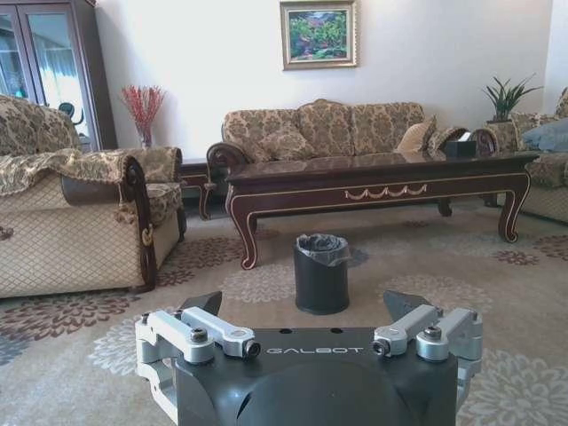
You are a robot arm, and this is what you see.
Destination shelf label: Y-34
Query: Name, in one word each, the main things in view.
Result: Sofa, table, bin, painting, carpet, armchair, cabinet, plant
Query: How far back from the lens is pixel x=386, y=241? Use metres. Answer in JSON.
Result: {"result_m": 2.22}
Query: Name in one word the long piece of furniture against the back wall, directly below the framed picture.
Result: Sofa
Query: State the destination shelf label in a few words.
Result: Y-34
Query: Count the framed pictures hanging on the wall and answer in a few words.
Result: One picture
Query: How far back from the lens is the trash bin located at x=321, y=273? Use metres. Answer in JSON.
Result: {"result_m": 1.34}
